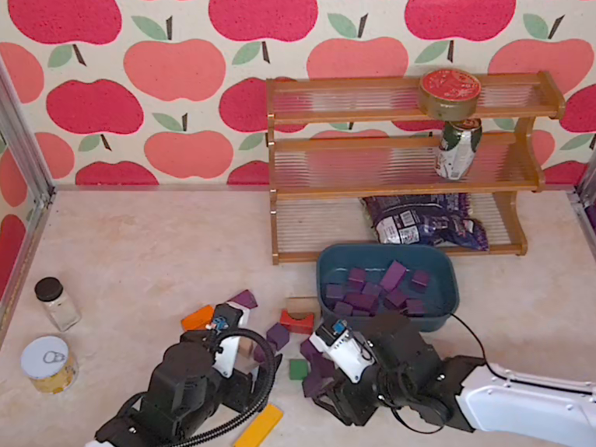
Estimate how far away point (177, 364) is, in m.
0.640
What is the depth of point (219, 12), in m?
0.983
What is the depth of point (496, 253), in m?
1.102
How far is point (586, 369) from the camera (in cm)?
70.7
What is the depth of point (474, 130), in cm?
95.4
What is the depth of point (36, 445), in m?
0.886
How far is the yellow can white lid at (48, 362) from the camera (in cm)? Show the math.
True size: about 10.0 cm
Opposite edges: (27, 340), (70, 383)
Size in pixels = sqrt((70 - 27)^2 + (383 - 340)^2) = 61 px
Focal length: about 570 px
Depth = focal length * true size / size in pixels = 570 * 10.0 / 61 = 93.4 cm
